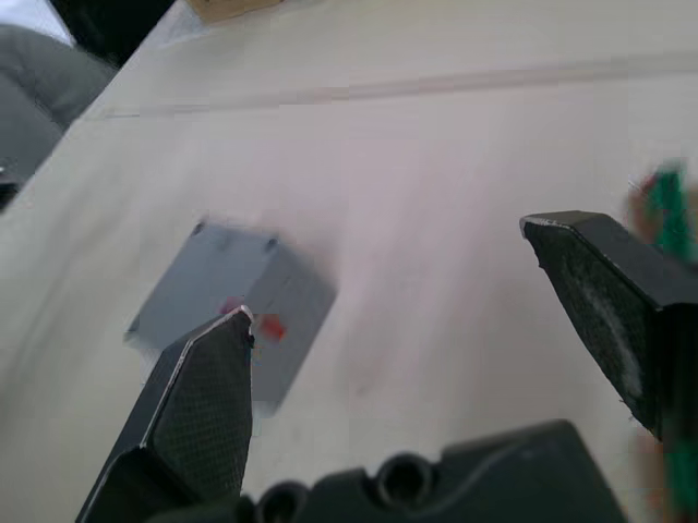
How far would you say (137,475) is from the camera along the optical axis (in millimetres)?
63

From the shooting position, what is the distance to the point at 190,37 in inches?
18.34

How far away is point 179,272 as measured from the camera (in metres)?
0.204

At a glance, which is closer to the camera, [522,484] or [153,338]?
[522,484]

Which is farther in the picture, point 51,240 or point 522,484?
point 51,240

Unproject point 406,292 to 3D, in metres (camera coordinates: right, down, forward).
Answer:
(0.027, 0.016, 0.201)

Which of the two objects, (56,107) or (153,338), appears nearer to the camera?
(153,338)

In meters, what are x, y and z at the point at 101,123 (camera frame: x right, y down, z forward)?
(-0.264, -0.144, 0.448)

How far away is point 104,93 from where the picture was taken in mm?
490

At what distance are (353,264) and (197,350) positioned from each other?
141mm

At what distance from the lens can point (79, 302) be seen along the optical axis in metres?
0.303

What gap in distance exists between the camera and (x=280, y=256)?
0.597 ft

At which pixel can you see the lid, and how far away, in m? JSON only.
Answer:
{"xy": [232, 241], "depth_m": 0.193}

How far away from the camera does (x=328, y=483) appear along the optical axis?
0.175ft

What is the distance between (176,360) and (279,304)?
110mm

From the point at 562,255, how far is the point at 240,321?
0.071 meters

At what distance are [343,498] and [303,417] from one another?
13.6cm

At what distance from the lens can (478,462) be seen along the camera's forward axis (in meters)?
0.048
